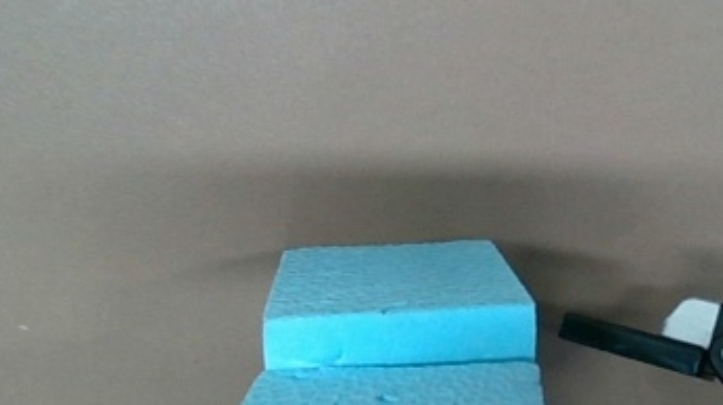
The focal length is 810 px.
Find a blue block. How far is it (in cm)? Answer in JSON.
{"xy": [444, 301], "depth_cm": 17.2}
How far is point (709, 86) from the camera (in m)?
0.232
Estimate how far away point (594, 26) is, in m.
0.223
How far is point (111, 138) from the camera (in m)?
0.211
